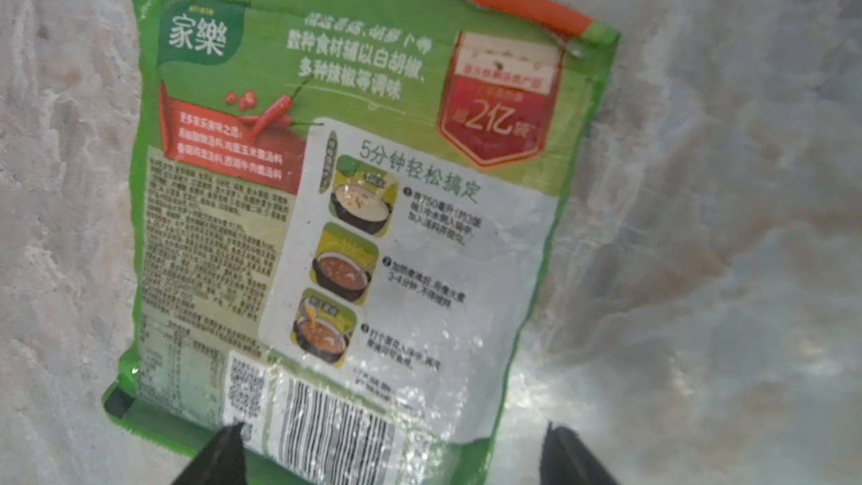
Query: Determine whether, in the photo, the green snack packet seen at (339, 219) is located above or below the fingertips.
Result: Above.
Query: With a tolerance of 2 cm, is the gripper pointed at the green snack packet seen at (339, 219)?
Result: No.
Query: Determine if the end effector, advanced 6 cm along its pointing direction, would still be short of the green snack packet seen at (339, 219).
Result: No.
